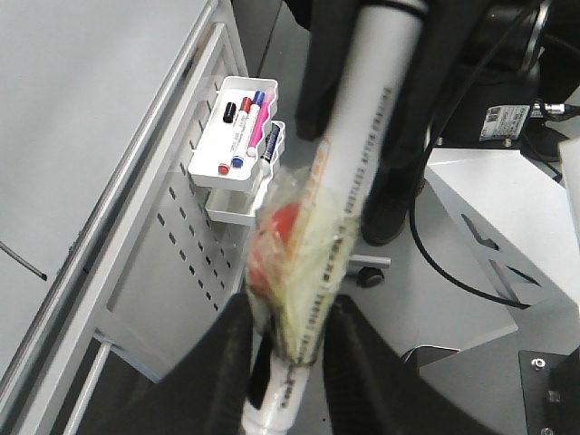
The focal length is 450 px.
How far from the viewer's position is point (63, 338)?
37.9 cm

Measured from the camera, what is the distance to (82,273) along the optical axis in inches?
15.08

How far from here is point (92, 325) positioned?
401 mm

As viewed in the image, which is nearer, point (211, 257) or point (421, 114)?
point (421, 114)

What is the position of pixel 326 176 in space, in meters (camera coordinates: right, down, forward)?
(0.009, -0.005, 0.105)

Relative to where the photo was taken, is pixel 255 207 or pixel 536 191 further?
pixel 255 207

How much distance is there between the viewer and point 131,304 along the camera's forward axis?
0.479m

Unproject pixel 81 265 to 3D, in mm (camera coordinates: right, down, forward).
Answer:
(-176, 55, 379)

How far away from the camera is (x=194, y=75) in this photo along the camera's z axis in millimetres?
592

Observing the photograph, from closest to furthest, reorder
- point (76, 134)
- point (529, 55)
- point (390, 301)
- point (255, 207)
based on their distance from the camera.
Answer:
point (76, 134) → point (529, 55) → point (255, 207) → point (390, 301)

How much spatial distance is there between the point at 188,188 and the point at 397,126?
0.530 metres

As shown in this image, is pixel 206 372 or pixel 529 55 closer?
pixel 206 372

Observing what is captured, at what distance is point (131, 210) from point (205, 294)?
266mm

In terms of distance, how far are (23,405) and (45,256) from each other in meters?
0.114

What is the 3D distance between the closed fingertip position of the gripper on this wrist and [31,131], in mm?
284

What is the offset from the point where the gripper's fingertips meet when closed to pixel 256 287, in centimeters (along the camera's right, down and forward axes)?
(-0.9, -0.9, 0.5)

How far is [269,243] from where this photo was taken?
0.117 metres

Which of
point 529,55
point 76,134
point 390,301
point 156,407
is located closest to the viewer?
point 156,407

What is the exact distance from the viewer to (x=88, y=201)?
388 millimetres

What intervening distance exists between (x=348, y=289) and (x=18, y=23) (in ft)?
3.622

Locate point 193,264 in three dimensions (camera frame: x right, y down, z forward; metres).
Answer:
(-0.139, 0.092, 0.638)

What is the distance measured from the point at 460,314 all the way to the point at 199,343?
1.242 meters

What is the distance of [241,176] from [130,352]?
250mm

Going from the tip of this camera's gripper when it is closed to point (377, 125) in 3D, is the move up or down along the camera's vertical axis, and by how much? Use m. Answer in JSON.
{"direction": "up", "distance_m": 0.049}

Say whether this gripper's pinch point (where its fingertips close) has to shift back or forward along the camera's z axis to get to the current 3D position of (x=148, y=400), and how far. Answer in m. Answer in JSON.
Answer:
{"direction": "back", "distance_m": 0.048}

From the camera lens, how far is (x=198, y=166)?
602 millimetres

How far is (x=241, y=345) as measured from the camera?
104 mm
